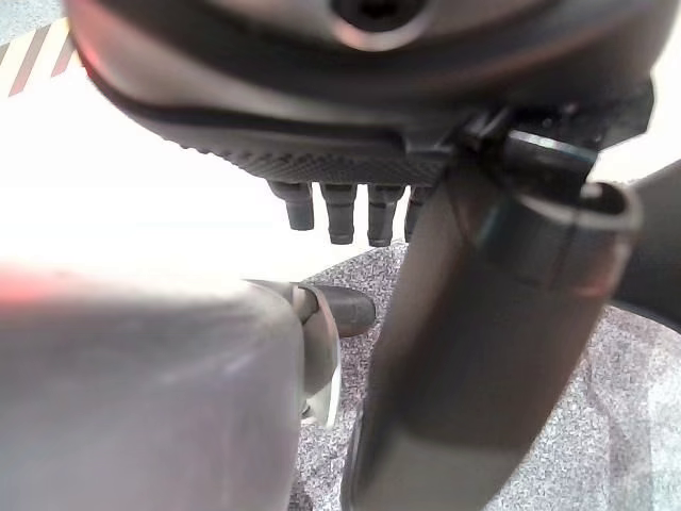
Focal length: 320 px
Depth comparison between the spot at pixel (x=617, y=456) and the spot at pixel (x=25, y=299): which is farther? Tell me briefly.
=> The spot at pixel (x=617, y=456).
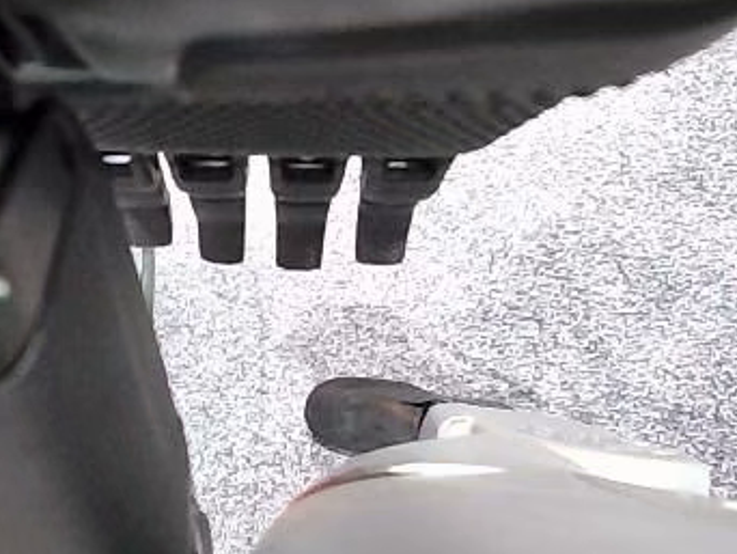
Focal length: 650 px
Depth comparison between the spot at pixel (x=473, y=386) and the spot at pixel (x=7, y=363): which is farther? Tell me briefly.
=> The spot at pixel (x=473, y=386).
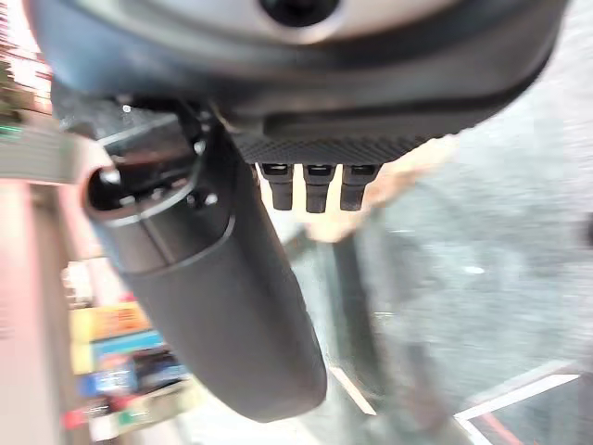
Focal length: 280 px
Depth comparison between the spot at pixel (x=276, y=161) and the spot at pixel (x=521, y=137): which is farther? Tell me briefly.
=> The spot at pixel (x=521, y=137).
